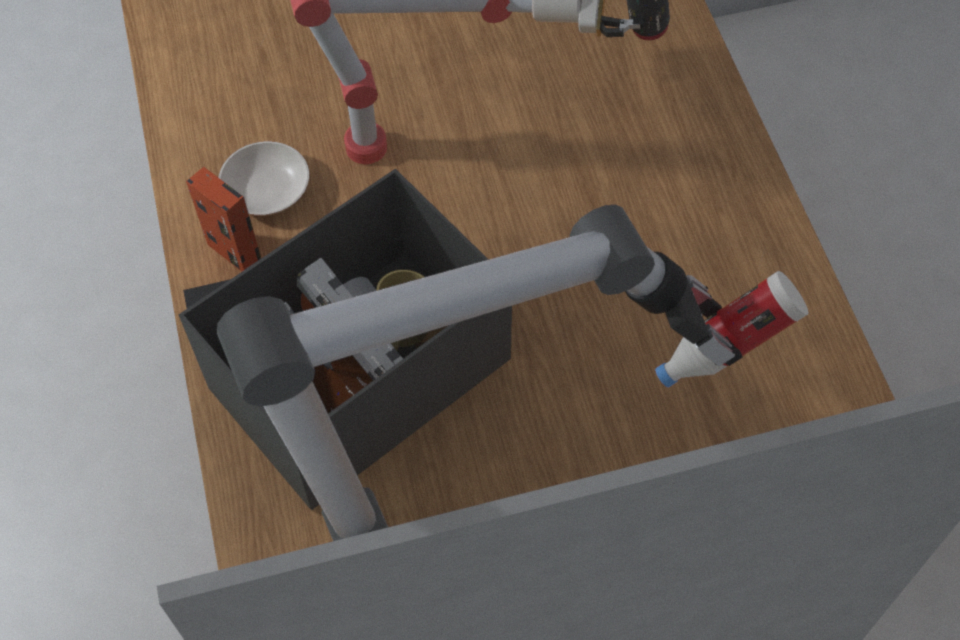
Relative to the camera, the point at (921, 1) sits at a depth of 11 ft.
The camera sees the jar at (651, 17) at a depth of 7 ft.
The distance between the lens and the bowl at (266, 176) is 7 ft.
Depth comparison of the bottle at (741, 326) and the box at (224, 219): the farther is the box.
Straight-line distance, the point at (684, 355) to the jar at (651, 17): 2 ft.
The range from the camera to the point at (830, 92) is 10 ft.
